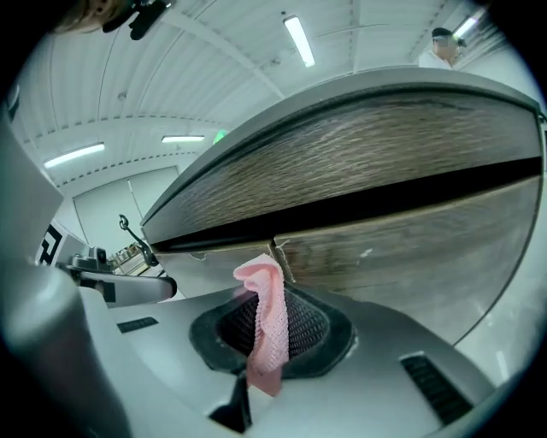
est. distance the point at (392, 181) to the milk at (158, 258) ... Not in the image
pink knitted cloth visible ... True
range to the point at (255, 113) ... 303 cm
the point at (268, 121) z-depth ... 7 cm
